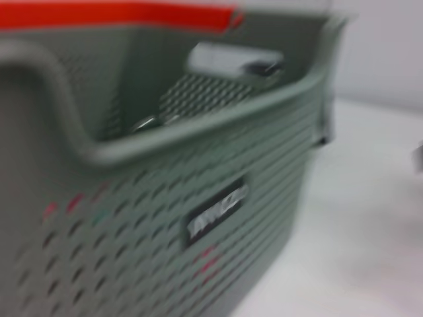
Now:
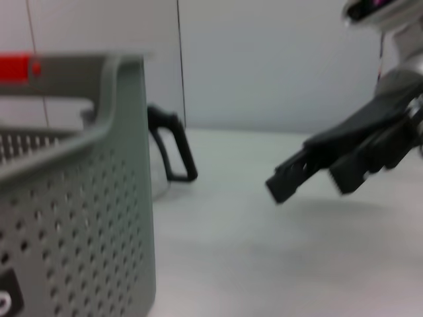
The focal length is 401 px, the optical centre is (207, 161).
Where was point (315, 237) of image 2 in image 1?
out of view
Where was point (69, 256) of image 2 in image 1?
[268, 176]
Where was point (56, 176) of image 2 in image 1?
[277, 115]
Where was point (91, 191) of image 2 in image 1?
[289, 132]
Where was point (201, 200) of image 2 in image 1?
[333, 161]
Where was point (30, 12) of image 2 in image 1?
out of view
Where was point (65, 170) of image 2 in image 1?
[282, 111]
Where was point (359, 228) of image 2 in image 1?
out of view
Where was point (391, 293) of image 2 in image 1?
out of view
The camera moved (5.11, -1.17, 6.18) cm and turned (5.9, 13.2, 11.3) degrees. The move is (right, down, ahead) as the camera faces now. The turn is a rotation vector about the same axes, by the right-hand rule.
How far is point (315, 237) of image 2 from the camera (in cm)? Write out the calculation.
Match in image 1: out of view, so can't triangulate
Estimated depth ≈ 40.0 cm
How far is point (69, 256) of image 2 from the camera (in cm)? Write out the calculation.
Match in image 1: (268, 176)
Lens distortion: small
Without the rotation = (268, 176) rotated by (-5.9, -13.2, -11.3) degrees = (182, 214)
Parallax in x = 182 - 69 = 113 px
Pixels from centre = 182 - 207 = -25 px
Depth = (focal length × move right - pixels from centre × move ahead) / parallax = (401 × 5.11 - (-25) × 6.18) / 113 = (2049.11 - (-154.5)) / 113 = 2203.61 / 113 = 19.5 cm
